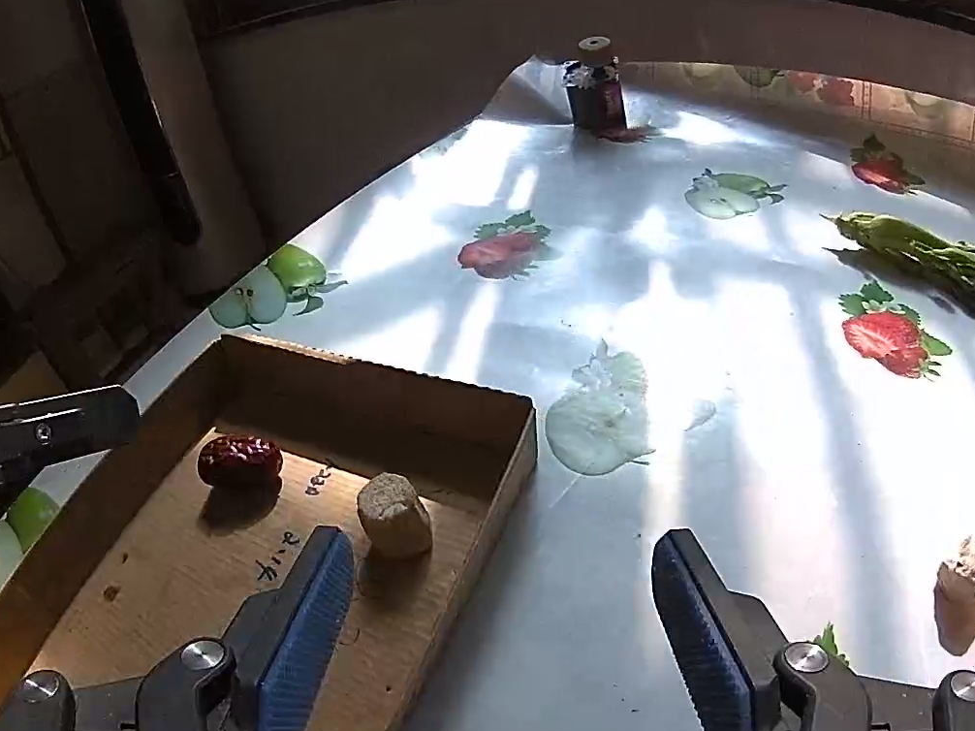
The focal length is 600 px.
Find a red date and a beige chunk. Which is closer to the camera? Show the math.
Red date: at (242, 462), depth ~ 26.5 cm
Beige chunk: at (393, 515), depth ~ 22.5 cm
Depths: 22.5 < 26.5
Answer: beige chunk
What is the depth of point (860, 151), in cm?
46.8
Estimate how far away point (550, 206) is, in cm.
45.7
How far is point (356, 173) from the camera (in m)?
1.698
